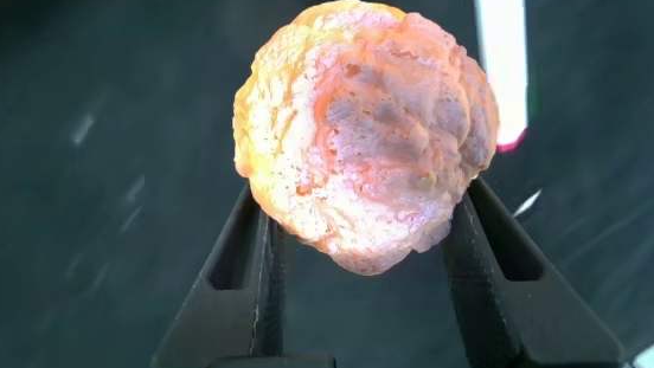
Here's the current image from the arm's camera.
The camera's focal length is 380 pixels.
Query: Compare the depth of pixel (x=560, y=243) and the lumpy pink-orange ball at (x=366, y=129); which is closer to the camera?
Result: lumpy pink-orange ball at (x=366, y=129)
Query: Assess if pixel (x=203, y=173) is at a larger distance from the camera than pixel (x=441, y=202). Answer yes or no.
Result: yes
Query: Which one is closer up, pixel (x=55, y=240) or pixel (x=412, y=153)?
Result: pixel (x=412, y=153)
Query: How far from the camera would you say pixel (x=31, y=363) is? In cm, please. Digits only.
Result: 20.1
Query: pixel (x=233, y=200) further than 10 cm from cam
Answer yes or no.
Result: yes
Query: Roughly how far is the lumpy pink-orange ball at (x=366, y=129) from pixel (x=560, y=243) in the actual scene? In cm, please. Digits only.
Result: 25.7
